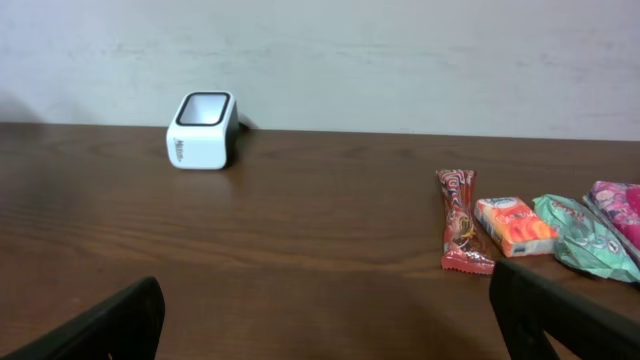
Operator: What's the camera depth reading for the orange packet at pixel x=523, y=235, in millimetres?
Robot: Roughly 325 millimeters
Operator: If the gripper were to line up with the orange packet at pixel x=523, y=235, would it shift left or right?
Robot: Right
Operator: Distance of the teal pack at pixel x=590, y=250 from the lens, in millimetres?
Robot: Roughly 297 millimeters
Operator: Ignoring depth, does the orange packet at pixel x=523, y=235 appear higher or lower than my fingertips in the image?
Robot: Higher
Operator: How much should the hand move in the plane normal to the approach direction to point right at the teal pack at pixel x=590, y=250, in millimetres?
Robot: 252 millimeters right, 112 millimeters down
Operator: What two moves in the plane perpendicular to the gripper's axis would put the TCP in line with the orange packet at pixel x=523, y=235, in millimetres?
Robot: 207 millimeters right, 116 millimeters down
